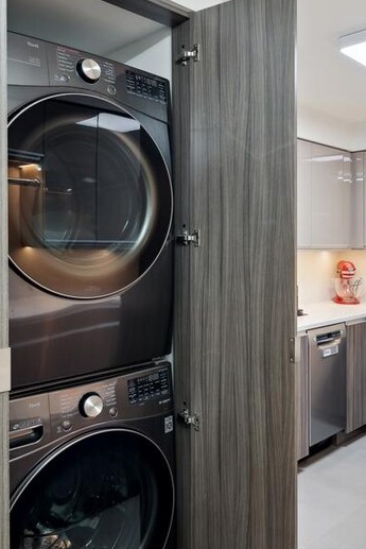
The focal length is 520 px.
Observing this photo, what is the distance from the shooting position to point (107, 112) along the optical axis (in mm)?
1713

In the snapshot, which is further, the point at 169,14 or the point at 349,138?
the point at 349,138

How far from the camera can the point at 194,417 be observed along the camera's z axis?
6.11 feet

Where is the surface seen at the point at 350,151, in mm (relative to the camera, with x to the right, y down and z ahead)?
(1423, -1039, 4332)

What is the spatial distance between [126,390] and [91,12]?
1.32 meters

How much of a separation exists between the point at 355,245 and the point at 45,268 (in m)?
3.30

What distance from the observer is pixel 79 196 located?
5.45 ft

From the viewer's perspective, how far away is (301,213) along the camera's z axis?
379 cm

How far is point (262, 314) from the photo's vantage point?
65.9 inches

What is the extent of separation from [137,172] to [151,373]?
688 mm

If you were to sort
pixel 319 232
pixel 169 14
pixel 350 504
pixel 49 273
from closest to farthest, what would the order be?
pixel 49 273 → pixel 169 14 → pixel 350 504 → pixel 319 232

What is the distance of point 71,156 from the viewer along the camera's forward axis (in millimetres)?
1644

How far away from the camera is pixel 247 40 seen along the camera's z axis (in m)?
1.69

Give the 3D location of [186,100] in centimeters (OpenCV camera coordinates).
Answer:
(2, -61, 189)

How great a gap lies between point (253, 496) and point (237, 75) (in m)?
1.38

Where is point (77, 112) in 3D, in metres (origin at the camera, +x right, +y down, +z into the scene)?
(-0.31, -0.48, 1.64)

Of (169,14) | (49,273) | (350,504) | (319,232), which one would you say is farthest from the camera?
(319,232)

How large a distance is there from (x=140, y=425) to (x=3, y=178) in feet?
3.36

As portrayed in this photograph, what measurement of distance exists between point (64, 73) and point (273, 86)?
627 millimetres

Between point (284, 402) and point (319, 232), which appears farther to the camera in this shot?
point (319, 232)

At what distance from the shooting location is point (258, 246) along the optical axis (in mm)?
1678

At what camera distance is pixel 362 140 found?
4.28 m
